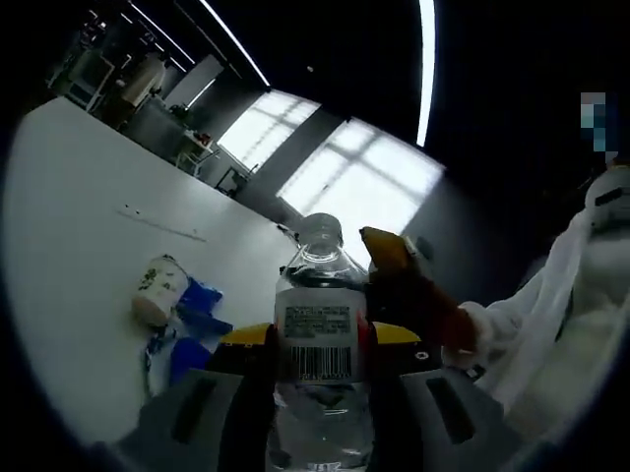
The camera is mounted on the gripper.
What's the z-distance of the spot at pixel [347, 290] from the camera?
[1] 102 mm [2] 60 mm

[1] 102 mm

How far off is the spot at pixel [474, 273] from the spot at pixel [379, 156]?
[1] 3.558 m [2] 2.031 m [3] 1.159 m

[2] 2.031 m

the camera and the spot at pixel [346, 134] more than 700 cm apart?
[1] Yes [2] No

[2] No

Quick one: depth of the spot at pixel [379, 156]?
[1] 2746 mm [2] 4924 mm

[1] 2746 mm

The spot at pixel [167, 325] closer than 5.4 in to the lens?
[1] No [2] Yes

[1] No

